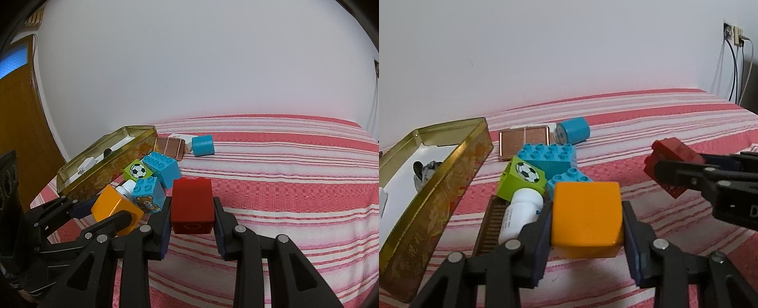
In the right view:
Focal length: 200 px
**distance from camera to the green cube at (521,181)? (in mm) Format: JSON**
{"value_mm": 180}

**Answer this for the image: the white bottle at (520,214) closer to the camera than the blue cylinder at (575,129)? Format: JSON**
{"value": true}

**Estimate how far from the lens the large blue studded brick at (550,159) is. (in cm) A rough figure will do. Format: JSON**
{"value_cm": 21}

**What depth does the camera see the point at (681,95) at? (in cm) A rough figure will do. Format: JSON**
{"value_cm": 48}

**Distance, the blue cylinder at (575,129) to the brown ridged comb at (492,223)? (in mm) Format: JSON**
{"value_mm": 171}

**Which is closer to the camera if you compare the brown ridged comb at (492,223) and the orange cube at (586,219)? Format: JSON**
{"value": "orange cube"}

